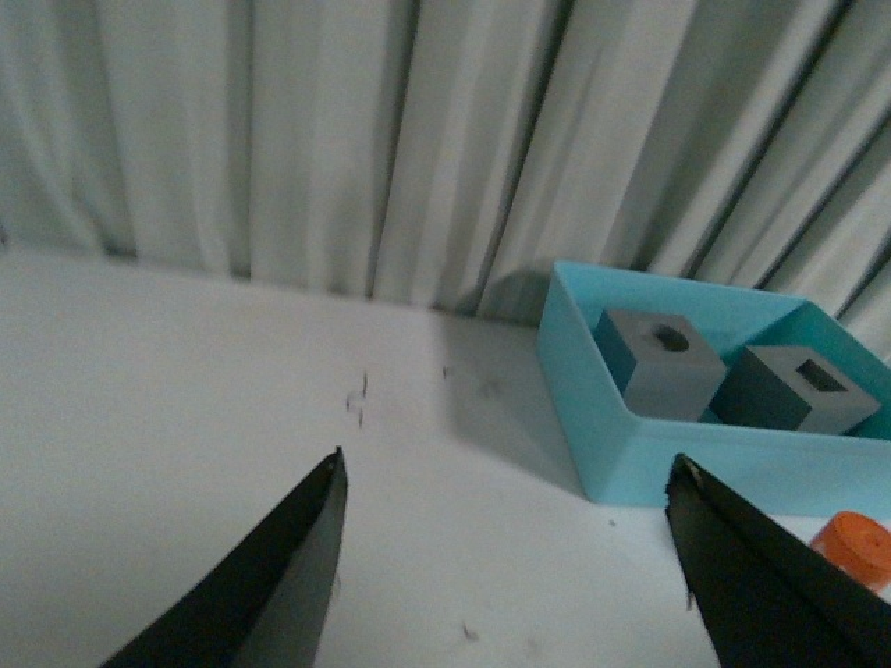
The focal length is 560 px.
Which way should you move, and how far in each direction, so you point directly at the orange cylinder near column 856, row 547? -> Jog 26 centimetres right and 23 centimetres down.
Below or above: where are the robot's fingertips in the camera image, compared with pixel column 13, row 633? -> The robot's fingertips appear above pixel column 13, row 633 in the camera image.
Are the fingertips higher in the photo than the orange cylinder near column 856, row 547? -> Yes.
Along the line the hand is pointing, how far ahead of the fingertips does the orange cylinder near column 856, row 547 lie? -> Looks like 17 centimetres.
